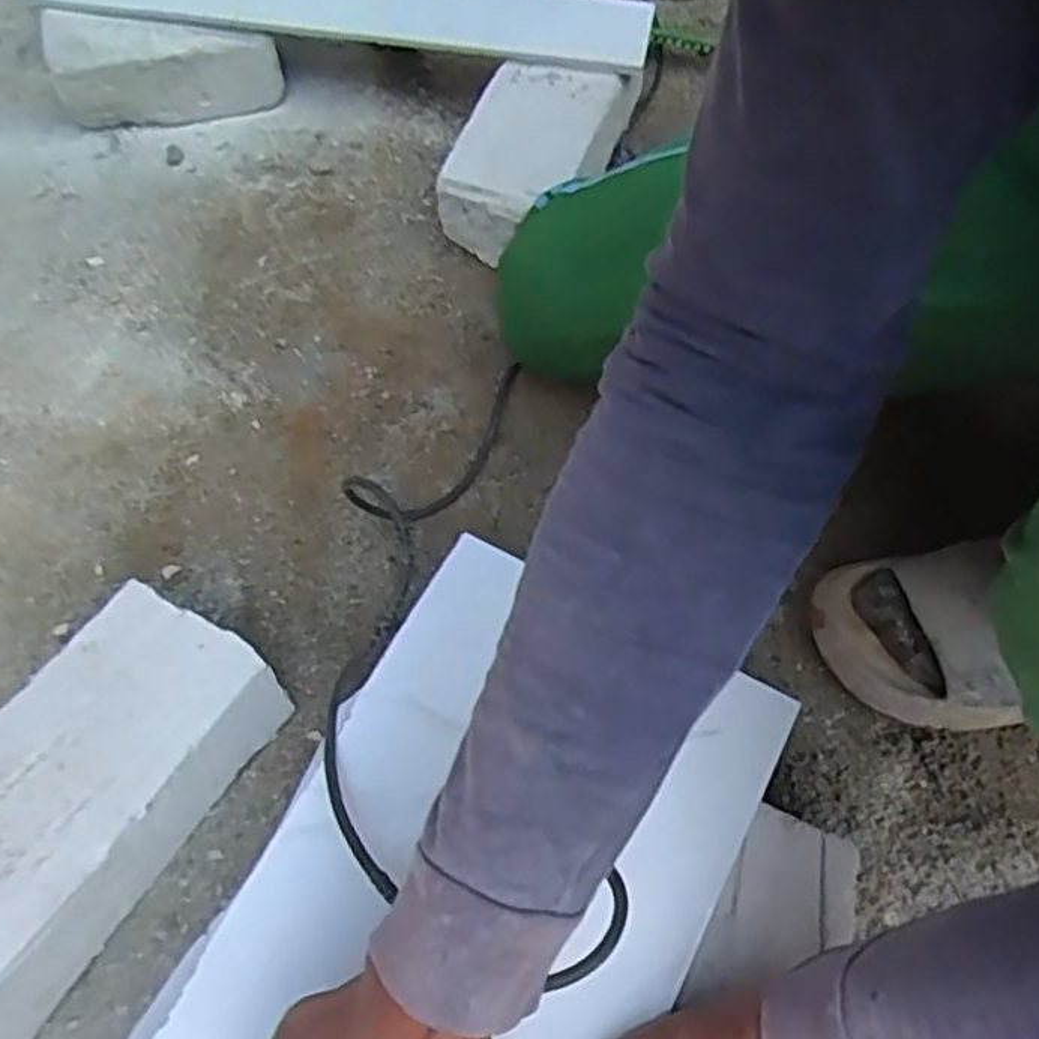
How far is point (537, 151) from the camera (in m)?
0.74
